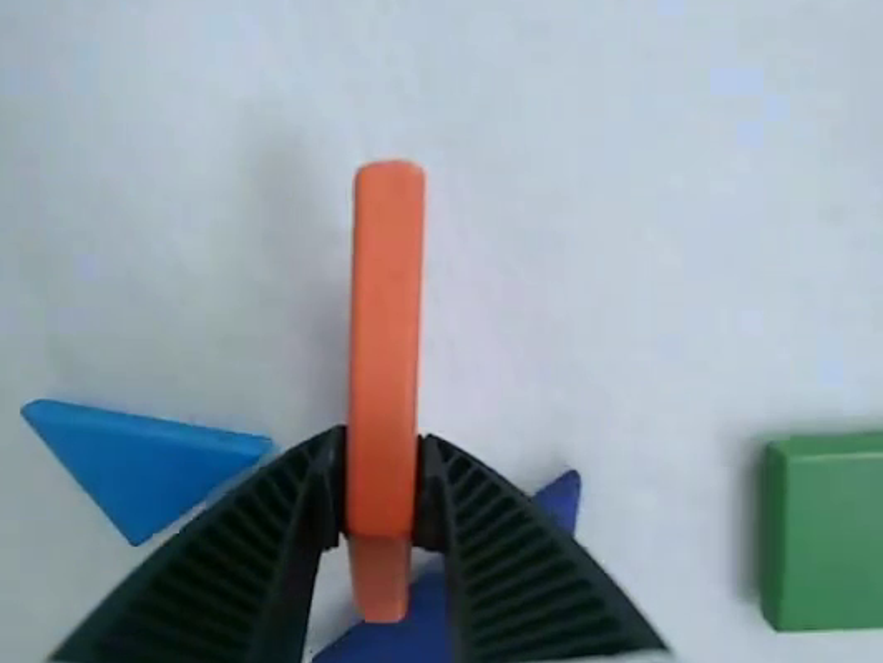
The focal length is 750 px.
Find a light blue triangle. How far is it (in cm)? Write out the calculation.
Location: (143, 467)
Endpoints: (129, 540), (150, 417)
Apparent size = √((150 - 129)² + (540 - 417)²) = 125 px
Actual size ≈ 2.9 cm
Distance from the camera = focal length · actual size / apparent size = 750 · 2.9 / 125 = 17.4 cm
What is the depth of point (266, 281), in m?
0.158
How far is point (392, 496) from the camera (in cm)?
11.9
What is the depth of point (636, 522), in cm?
16.1
